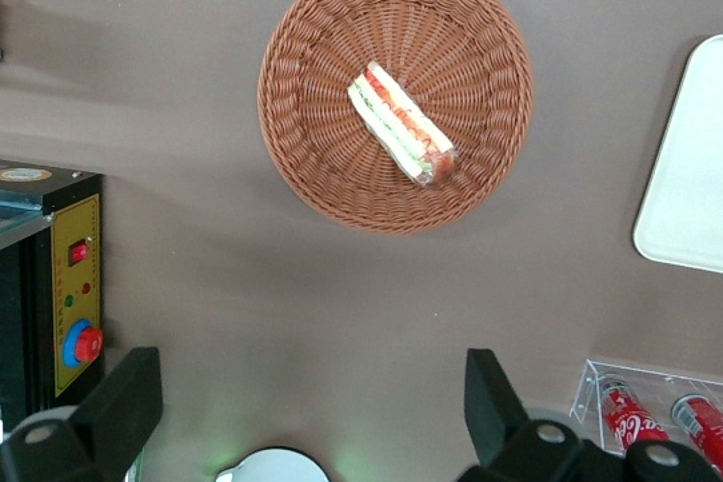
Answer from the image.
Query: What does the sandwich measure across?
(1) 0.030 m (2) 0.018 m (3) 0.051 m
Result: (3) 0.051 m
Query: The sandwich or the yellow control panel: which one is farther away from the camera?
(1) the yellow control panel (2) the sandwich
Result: (1) the yellow control panel
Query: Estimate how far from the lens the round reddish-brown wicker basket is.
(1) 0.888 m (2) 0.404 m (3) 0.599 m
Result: (3) 0.599 m
